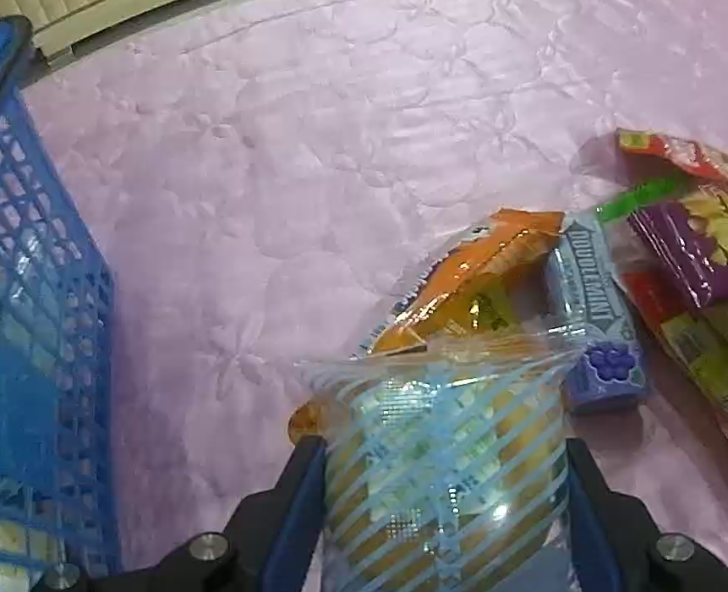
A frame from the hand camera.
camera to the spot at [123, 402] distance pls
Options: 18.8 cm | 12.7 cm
18.8 cm
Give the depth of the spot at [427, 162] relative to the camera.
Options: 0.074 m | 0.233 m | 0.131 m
0.233 m
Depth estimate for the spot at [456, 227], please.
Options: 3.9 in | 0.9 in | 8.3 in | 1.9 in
8.3 in
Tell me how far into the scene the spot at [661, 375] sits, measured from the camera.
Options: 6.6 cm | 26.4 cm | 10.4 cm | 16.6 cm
16.6 cm
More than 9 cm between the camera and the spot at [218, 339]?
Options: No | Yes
Yes
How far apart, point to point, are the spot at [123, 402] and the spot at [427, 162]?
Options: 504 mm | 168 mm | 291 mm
168 mm
